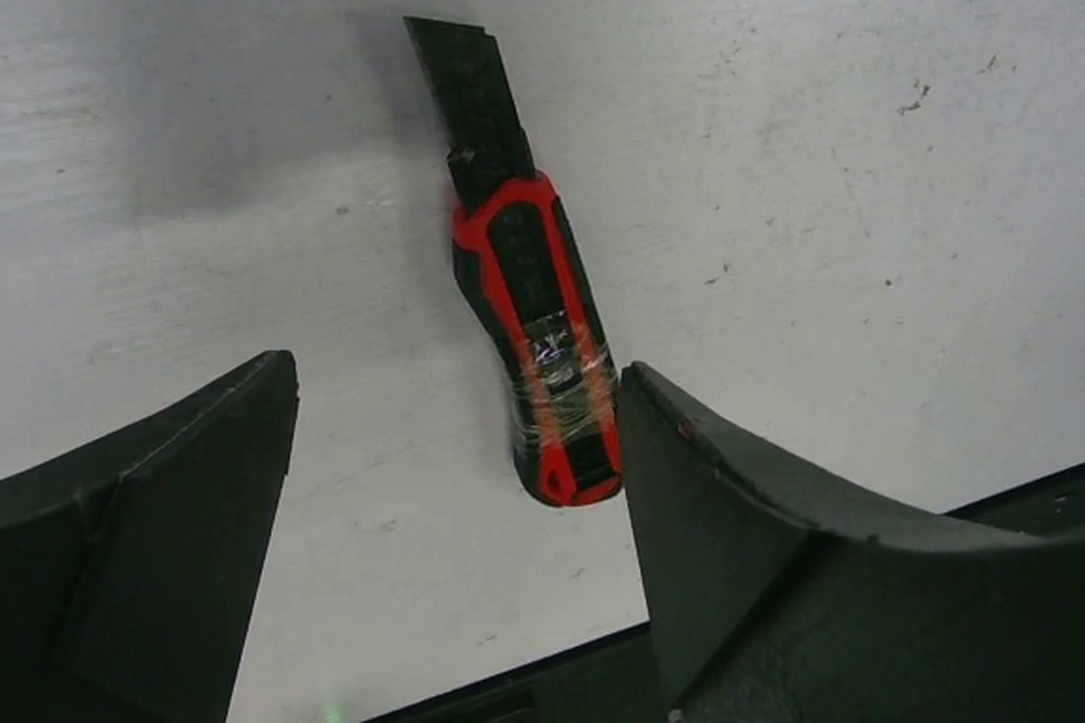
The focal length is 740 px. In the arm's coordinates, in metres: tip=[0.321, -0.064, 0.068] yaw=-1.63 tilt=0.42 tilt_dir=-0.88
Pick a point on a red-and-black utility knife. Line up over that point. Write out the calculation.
Red-and-black utility knife: at (517, 266)
Spot straight below the gripper: (393, 234)
Gap right in the image: about 0.029 m
Gap up in the image: about -0.005 m
Image right, in the arm's axes = (cos(yaw), sin(yaw)) = (cos(-1.63), sin(-1.63)) = (-0.059, -0.998)
Image up, in the arm's axes = (-sin(yaw), cos(yaw)) = (0.998, -0.059)
Move = gap right * image right + gap up * image up = 0.029 * (-0.059, -0.998) + (-0.005) * (0.998, -0.059) = (-0.007, -0.029) m
Target = tip + move = (0.321, -0.064) + (-0.007, -0.029) = (0.314, -0.093) m
Distance to move = sqrt((-0.007)^2 + (-0.029)^2) = 0.030 m
Lined up before moving (within 0.02 m)? 0.030 >= 0.02, so no
